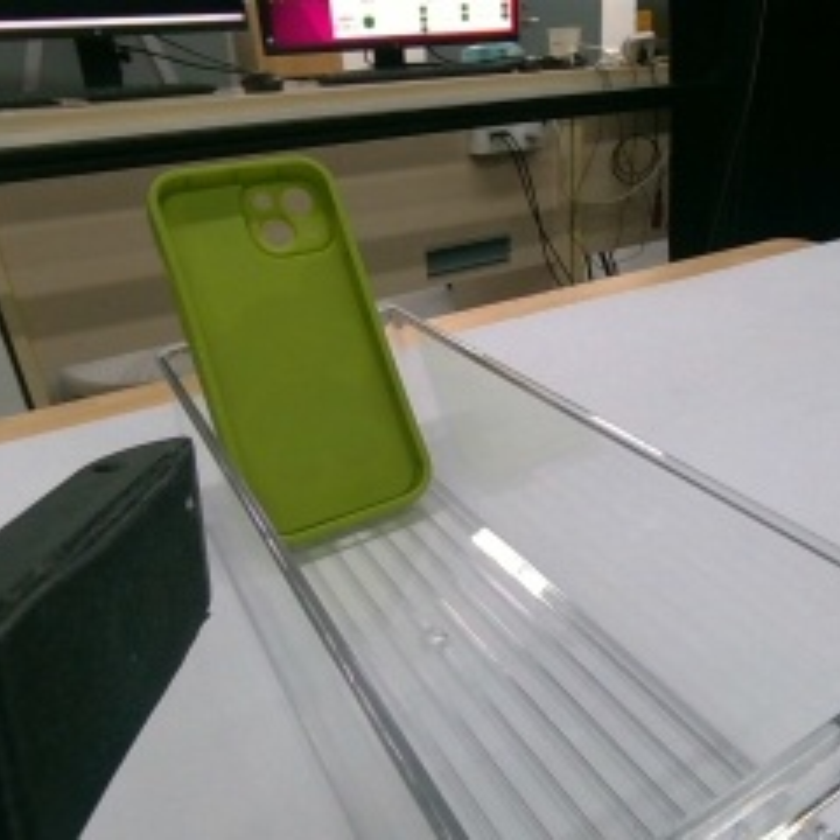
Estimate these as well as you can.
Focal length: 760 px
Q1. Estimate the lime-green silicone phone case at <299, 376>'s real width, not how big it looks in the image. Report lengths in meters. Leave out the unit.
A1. 0.075

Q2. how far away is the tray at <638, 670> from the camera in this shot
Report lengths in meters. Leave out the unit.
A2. 0.228

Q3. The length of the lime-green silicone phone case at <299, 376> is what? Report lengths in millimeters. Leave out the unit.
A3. 152

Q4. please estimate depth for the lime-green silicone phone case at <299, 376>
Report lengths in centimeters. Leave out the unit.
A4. 30.3

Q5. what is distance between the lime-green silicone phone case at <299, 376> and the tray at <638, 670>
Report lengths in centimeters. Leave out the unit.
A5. 16.9

